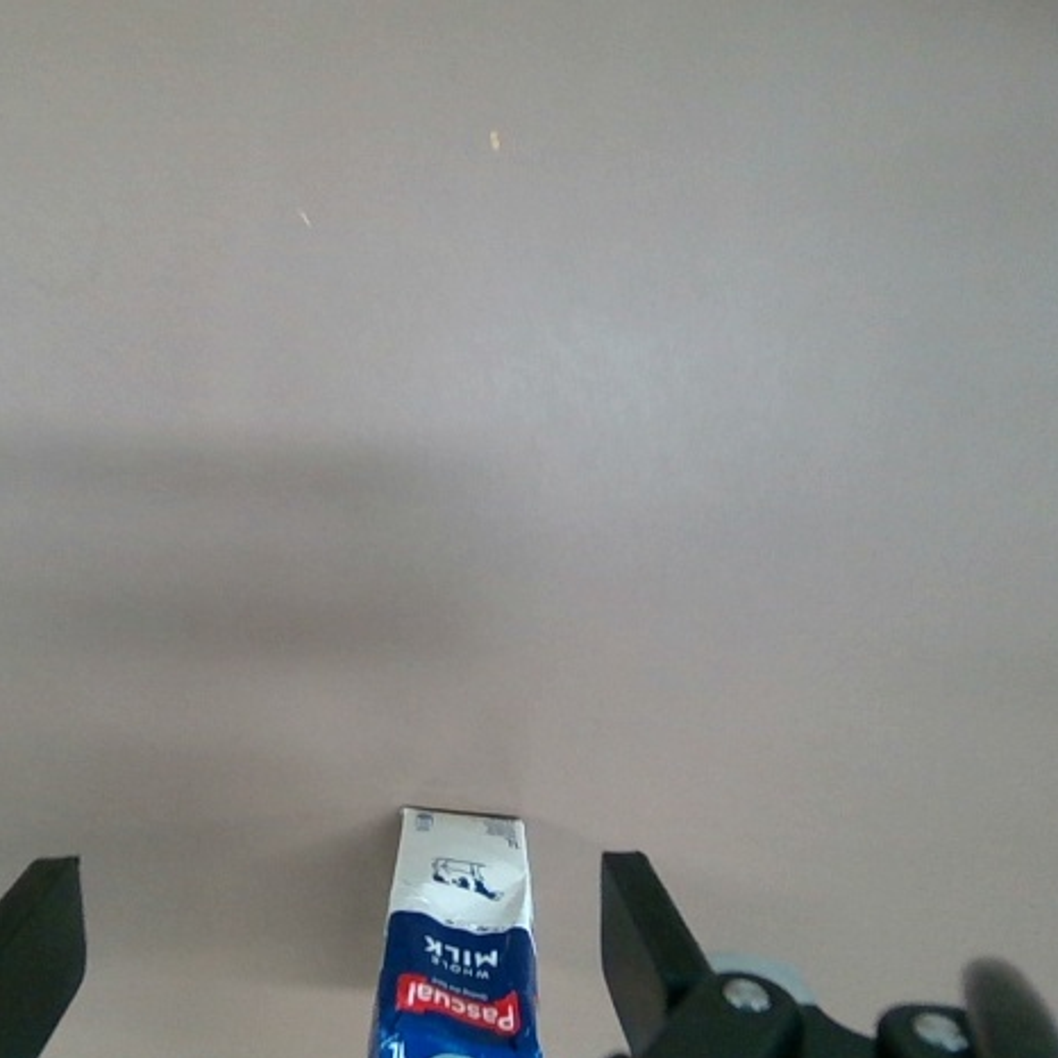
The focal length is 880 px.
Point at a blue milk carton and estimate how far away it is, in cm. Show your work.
Pixel: (457, 977)
Endpoints: (387, 948), (533, 962)
Size in pixels = sqrt((533 - 387)**2 + (962 - 948)**2) = 147 px
True size ~ 7.1 cm
Depth = focal length * true size / size in pixels = 880 * 7.1 / 147 = 42.5 cm
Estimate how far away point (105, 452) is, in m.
0.521
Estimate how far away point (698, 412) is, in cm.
50.0
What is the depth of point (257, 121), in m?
0.489
